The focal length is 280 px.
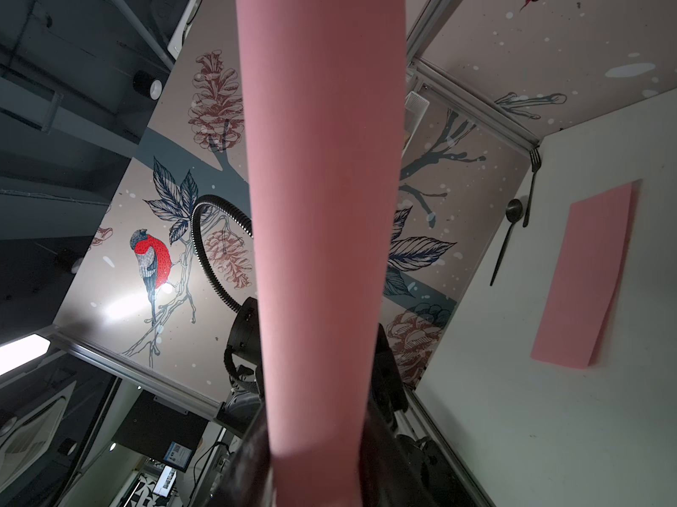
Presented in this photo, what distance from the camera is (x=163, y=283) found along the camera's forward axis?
737mm

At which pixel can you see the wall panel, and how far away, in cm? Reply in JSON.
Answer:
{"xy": [126, 307], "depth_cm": 72.3}

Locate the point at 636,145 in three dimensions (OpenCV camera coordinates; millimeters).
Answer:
(517, -176, 545)

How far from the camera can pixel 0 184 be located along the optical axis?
5.948 feet

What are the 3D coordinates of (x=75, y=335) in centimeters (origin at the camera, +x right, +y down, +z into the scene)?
(-70.3, 20.4, 70.2)

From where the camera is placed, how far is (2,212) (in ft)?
5.867

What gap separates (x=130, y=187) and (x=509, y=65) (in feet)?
3.163

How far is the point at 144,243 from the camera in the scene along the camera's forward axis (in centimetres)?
72.2

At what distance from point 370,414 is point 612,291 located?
1.790ft

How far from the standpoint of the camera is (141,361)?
738mm

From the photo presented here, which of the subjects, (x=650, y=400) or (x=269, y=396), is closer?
(x=269, y=396)

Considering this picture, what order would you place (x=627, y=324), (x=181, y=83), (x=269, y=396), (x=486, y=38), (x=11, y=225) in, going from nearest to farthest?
(x=269, y=396) → (x=627, y=324) → (x=486, y=38) → (x=181, y=83) → (x=11, y=225)

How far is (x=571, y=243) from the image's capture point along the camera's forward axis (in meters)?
0.565

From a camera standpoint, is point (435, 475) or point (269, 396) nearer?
point (269, 396)

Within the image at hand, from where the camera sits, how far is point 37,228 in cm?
211.0

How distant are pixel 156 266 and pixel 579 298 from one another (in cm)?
91.3

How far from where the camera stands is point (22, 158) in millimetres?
2175

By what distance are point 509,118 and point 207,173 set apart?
82.4 cm
